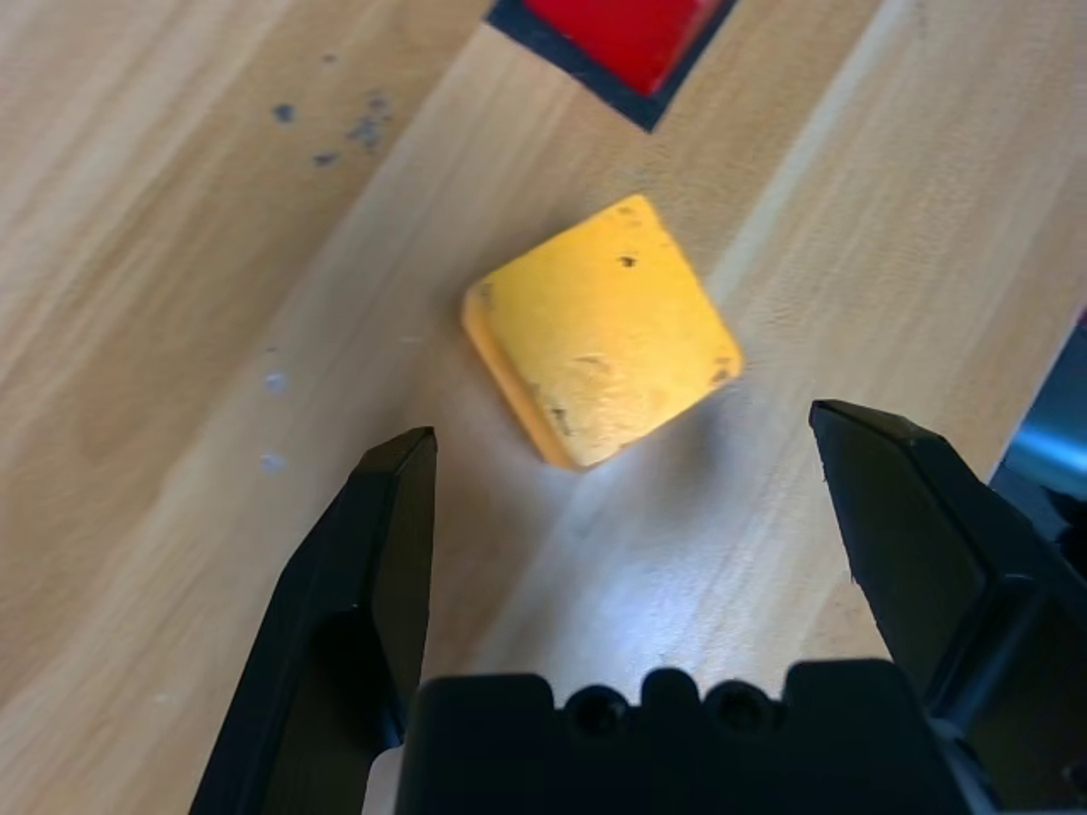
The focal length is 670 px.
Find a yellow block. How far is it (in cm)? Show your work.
Location: (598, 331)
Endpoints: (545, 243), (655, 426)
Size in pixels = sqrt((655 - 545)^2 + (426 - 243)^2) = 214 px
Actual size: about 3.9 cm
Depth = focal length * actual size / size in pixels = 670 * 3.9 / 214 = 12.2 cm
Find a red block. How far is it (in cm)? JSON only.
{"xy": [636, 38], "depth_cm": 16.4}
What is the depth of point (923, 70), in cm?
17.5
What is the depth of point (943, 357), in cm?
17.4
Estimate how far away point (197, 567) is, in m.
0.15
